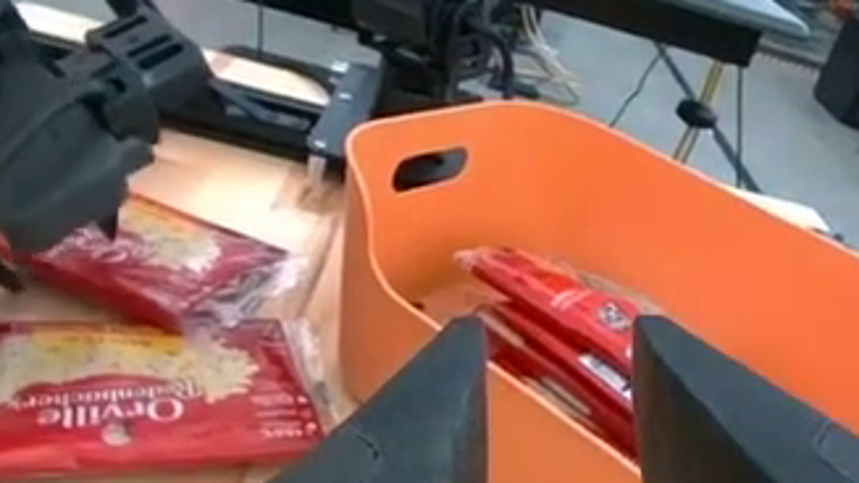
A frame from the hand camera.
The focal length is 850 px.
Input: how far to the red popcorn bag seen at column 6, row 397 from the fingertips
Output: 29.8 cm
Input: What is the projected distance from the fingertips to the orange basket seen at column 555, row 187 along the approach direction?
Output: 37.1 cm
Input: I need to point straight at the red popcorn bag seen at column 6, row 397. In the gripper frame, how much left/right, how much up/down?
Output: 19.7 cm left and 13.0 cm down
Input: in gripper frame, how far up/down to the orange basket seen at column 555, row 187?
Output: 11.1 cm down
